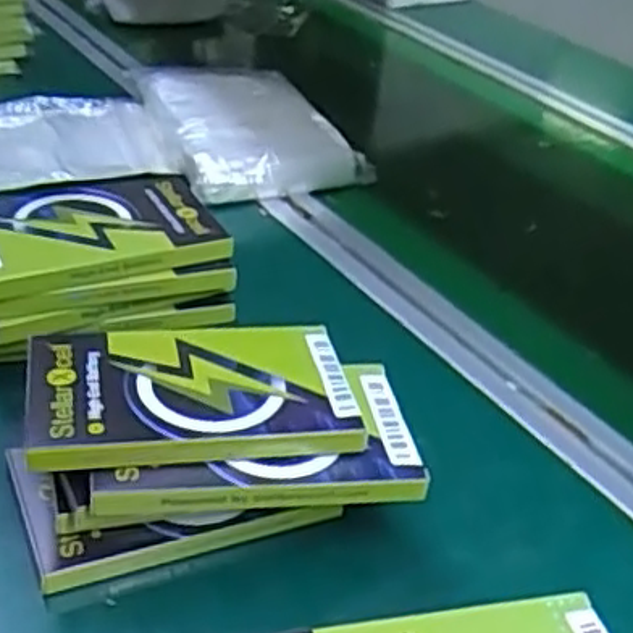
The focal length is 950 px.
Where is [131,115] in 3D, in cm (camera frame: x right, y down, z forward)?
(-14.6, -15.9, 74.2)

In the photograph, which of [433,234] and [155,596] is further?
[433,234]

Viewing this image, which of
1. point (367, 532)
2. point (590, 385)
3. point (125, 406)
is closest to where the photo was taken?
point (125, 406)

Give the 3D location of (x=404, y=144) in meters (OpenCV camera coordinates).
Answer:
(0.110, -0.216, 1.197)

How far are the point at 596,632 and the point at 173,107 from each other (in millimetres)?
488

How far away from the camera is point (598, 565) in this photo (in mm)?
426

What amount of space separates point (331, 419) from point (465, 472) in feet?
0.37

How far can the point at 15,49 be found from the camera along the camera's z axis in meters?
0.80

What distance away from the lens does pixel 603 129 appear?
0.74 metres

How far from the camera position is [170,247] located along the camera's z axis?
49.2cm

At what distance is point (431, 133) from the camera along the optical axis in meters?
1.17

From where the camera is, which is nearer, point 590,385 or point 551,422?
point 551,422

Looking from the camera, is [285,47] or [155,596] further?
[285,47]

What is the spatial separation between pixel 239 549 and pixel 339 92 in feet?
2.57

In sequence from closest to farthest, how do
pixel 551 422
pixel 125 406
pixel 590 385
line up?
pixel 125 406 → pixel 551 422 → pixel 590 385

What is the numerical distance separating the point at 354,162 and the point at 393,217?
48 millimetres

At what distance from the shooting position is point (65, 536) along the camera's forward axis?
38.4 centimetres

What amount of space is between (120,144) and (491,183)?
27.2 centimetres

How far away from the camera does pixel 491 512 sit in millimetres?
452

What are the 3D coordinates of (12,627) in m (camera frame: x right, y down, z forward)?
(-0.122, 0.125, 0.381)

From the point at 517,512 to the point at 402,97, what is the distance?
2.379ft

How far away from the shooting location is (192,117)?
2.257 ft

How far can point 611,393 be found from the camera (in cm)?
56.3
